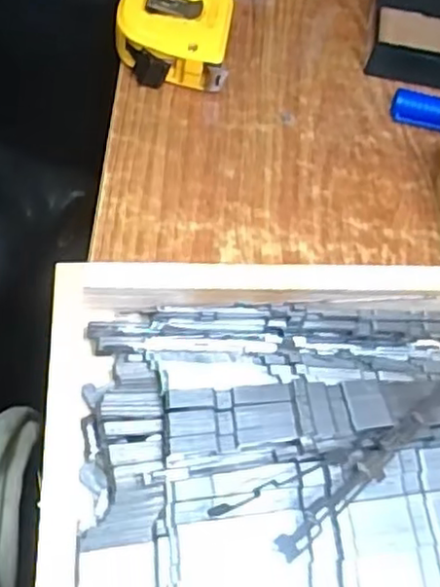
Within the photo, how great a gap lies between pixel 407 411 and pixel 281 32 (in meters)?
0.255

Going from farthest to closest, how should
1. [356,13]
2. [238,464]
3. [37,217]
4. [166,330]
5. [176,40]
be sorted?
[37,217]
[356,13]
[176,40]
[166,330]
[238,464]

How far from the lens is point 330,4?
448 mm

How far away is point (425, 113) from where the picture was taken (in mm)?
391

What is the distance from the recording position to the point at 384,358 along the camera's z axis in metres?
0.311

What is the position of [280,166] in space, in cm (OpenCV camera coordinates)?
(3.3, -7.0, 37.0)

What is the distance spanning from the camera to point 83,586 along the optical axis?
24.1 centimetres

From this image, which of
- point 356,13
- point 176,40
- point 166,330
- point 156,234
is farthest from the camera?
point 356,13

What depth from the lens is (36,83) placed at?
817mm

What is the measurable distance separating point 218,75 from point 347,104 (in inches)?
3.17

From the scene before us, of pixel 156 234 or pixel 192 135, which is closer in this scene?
pixel 156 234

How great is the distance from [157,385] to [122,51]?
21.1 centimetres

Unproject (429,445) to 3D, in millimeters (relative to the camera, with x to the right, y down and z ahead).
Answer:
(79, 57, 281)

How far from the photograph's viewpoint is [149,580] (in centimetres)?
24.6

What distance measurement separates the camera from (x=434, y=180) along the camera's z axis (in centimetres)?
37.7

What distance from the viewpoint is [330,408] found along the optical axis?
0.283 meters

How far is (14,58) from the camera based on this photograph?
2.590 feet

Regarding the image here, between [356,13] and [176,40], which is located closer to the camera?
[176,40]

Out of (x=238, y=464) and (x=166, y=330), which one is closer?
(x=238, y=464)

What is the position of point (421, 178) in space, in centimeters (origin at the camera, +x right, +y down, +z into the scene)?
(10.9, -6.4, 37.8)

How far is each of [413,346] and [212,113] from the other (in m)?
0.167

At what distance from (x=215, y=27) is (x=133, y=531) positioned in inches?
10.58

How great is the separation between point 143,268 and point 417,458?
5.09 inches
